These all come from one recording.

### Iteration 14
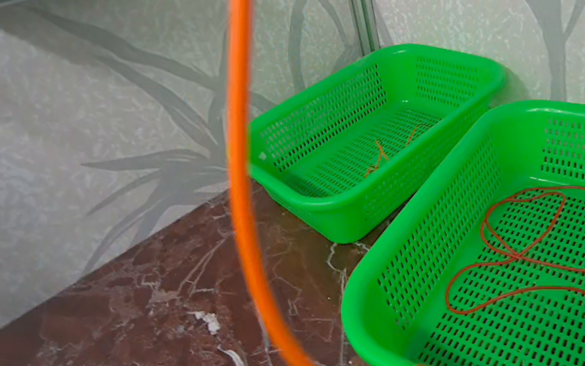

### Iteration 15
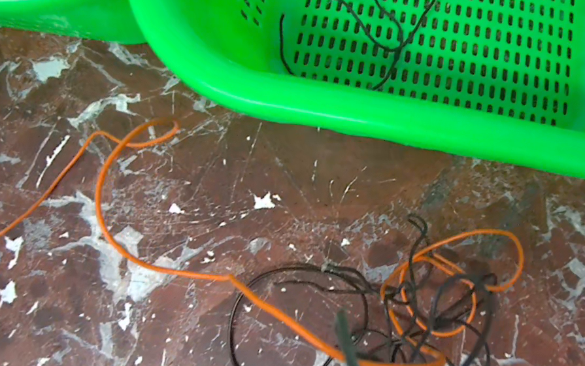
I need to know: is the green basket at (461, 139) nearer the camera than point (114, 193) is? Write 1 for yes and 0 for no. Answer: 1
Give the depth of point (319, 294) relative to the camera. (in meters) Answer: 0.248 metres.
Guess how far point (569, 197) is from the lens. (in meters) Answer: 0.228 metres.
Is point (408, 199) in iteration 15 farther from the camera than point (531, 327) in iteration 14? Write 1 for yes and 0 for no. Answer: 0
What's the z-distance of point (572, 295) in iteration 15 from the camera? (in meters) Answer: 0.218 metres.
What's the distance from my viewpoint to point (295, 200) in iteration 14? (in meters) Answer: 0.505 metres.
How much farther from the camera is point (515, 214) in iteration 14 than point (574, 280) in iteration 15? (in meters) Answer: 0.272 metres.
